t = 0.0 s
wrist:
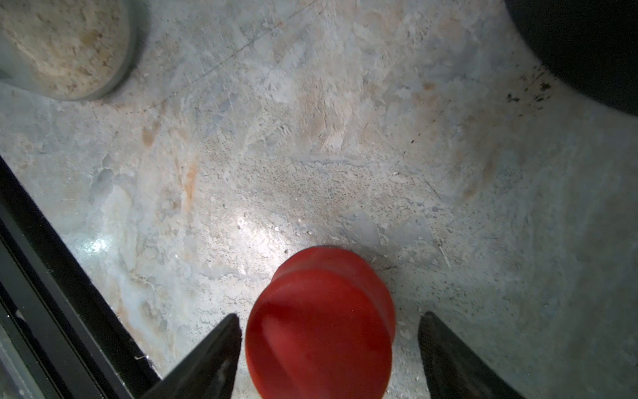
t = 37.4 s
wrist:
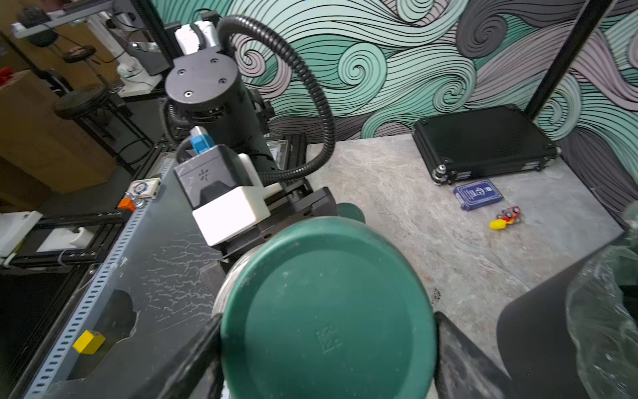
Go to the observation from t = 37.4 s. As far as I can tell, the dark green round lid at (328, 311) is 7.7cm from the camera.
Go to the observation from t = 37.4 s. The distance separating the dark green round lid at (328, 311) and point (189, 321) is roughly 52.3cm.
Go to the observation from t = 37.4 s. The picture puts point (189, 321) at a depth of 46.7cm.
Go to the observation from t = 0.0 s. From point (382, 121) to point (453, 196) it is 5.2cm.
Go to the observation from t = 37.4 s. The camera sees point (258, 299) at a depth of 7.9cm.
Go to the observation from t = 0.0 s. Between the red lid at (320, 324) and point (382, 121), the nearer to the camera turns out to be the red lid at (320, 324).
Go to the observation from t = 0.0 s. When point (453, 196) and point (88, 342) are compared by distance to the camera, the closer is point (453, 196).
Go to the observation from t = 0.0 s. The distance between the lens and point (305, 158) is 12.8cm.
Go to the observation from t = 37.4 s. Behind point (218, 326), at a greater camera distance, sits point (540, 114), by 59.5cm.
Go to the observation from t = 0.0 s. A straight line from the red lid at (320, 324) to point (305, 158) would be 7.9cm long.
